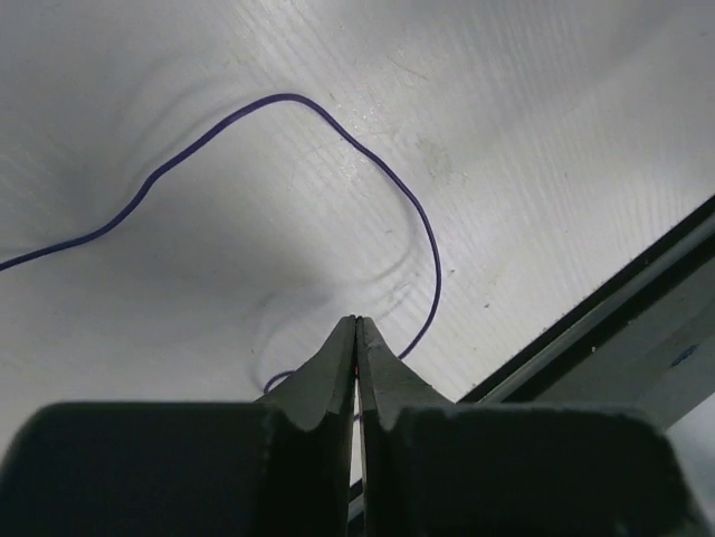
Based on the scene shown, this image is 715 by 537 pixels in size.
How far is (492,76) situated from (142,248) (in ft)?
0.409

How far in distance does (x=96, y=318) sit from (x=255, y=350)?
5.3 centimetres

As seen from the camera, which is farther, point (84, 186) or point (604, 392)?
point (604, 392)

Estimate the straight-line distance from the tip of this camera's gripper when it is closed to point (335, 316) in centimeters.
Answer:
2.1

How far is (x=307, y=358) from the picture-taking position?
0.173m

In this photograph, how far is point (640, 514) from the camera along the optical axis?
2.9 cm

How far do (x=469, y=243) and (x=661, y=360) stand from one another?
0.181 metres

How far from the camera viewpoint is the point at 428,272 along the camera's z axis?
0.175 meters

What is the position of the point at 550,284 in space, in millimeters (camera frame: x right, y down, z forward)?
(89, 4, 204)

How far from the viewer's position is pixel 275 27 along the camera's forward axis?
0.382 feet

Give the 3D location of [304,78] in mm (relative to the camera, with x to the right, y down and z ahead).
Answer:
(-16, -56, 125)

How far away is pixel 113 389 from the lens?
0.150m

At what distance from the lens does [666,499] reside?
0.099 feet

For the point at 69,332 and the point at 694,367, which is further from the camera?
the point at 694,367

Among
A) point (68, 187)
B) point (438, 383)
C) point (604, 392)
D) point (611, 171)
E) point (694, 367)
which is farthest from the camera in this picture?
point (694, 367)

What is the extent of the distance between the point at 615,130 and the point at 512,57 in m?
0.062

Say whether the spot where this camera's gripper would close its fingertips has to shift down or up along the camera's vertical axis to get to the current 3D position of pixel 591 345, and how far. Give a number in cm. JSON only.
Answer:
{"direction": "down", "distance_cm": 2.1}

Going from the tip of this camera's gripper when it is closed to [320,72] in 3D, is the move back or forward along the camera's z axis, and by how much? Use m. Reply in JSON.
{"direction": "back", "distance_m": 0.024}

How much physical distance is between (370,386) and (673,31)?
0.178 metres

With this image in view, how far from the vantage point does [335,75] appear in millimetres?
128

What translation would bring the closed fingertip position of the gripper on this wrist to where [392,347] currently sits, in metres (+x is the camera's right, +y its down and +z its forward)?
(0.016, 0.013, 0.038)

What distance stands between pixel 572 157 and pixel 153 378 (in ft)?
0.587

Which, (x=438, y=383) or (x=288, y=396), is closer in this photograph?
(x=288, y=396)

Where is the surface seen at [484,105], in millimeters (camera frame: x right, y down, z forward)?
(43, -58, 149)

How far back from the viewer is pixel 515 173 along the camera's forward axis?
167mm

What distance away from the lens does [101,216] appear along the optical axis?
12.3 centimetres

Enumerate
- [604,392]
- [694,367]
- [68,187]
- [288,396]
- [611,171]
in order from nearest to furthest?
[288,396] → [68,187] → [611,171] → [604,392] → [694,367]
